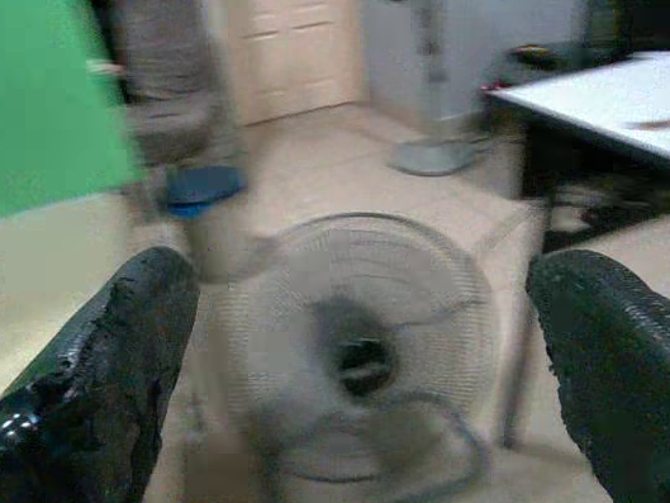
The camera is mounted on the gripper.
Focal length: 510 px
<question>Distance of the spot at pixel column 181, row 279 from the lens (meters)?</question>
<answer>0.089</answer>
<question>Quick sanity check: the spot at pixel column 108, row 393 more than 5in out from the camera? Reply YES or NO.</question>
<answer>NO</answer>
